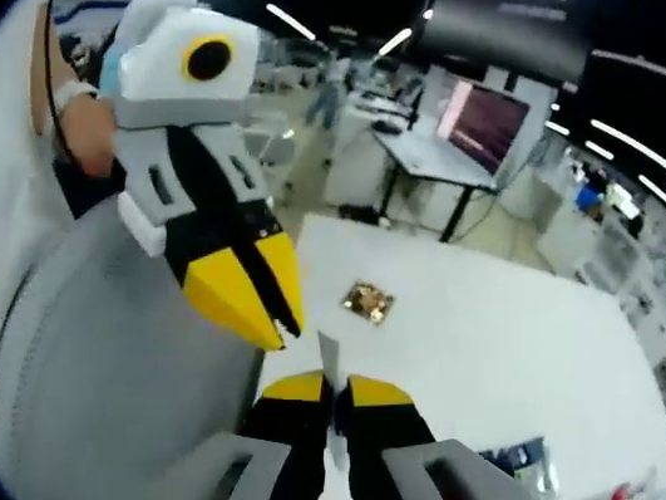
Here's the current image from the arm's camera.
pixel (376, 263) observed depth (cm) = 43.9
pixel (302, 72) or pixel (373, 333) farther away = pixel (302, 72)
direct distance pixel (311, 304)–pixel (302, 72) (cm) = 562.1
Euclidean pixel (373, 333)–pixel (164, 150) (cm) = 30.0
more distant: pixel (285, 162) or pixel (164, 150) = pixel (285, 162)
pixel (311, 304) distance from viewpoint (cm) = 34.3
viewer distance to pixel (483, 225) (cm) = 248.1
